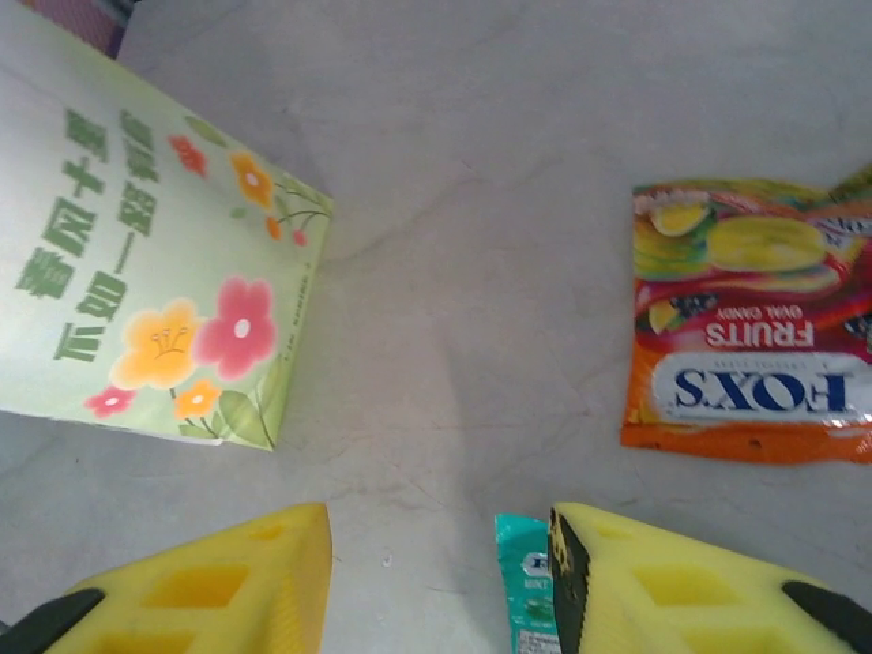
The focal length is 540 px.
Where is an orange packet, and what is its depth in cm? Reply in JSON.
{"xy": [743, 342], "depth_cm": 26.3}
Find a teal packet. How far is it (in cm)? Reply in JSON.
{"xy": [525, 587], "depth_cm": 27.9}
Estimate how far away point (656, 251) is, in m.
0.305
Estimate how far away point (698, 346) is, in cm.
27.6
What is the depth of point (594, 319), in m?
0.329
